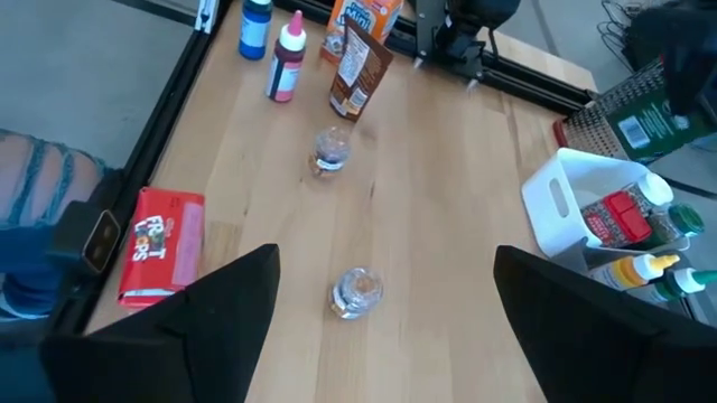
From where the picture was taken, the surface at (654, 143) is about 537 millimetres away.
The depth of the surface at (477, 198) is 508 millimetres.
Going straight from the surface at (376, 125) to the surface at (565, 294) covers 449 millimetres.
The segment joining the surface at (645, 123) and the surface at (654, 143) has a length of 34 millimetres.
The surface at (286, 306) is at a depth of 349 millimetres.
Between the surface at (645, 123) and the surface at (71, 206), the more distant from the lens is the surface at (645, 123).
Weighing the surface at (565, 294) against the surface at (376, 125) for camera distance, the nearer is the surface at (565, 294).
Taking depth into account, the surface at (286, 306) and the surface at (477, 198) are 304 millimetres apart.
